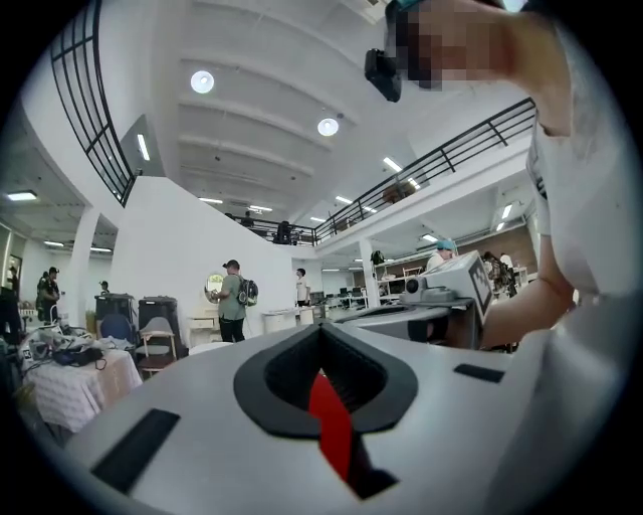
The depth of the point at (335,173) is 5036 millimeters.
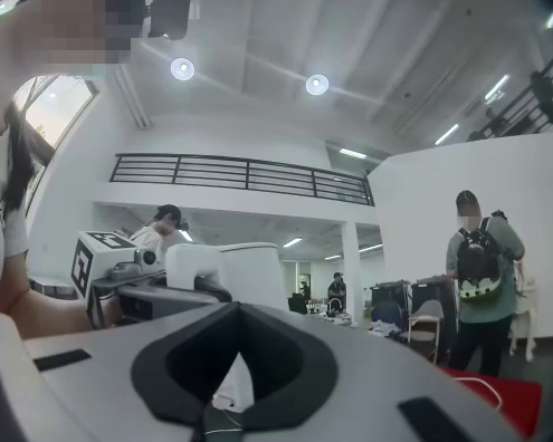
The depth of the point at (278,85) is 3282 millimeters.
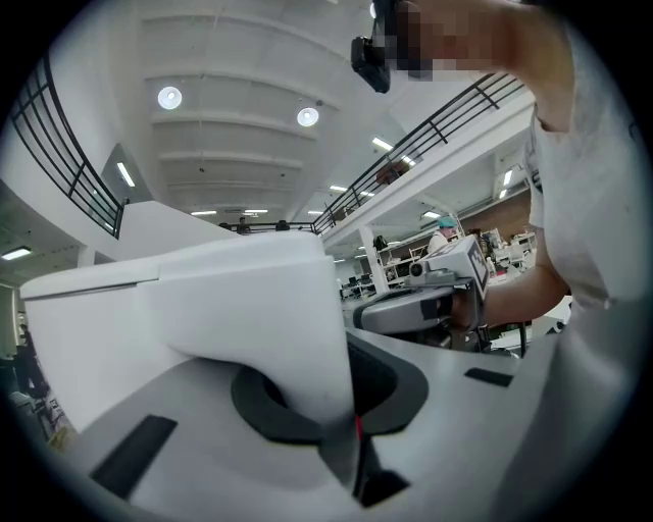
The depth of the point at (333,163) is 4763 millimeters.
